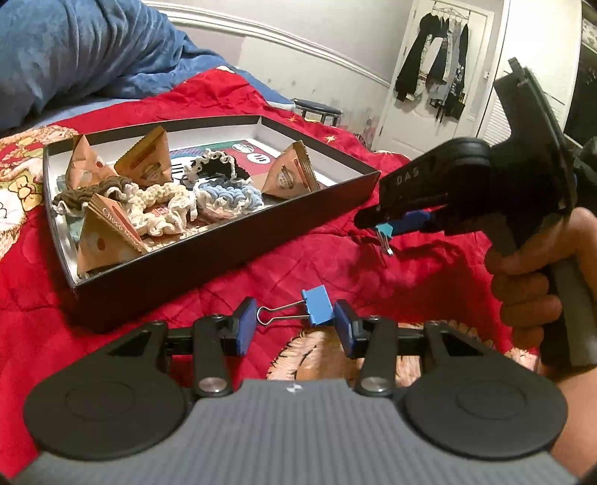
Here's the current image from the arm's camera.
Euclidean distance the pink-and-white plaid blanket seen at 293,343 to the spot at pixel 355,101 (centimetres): No pink-and-white plaid blanket in view.
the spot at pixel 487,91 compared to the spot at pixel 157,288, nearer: spot at pixel 157,288
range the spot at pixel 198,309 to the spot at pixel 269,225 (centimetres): 8
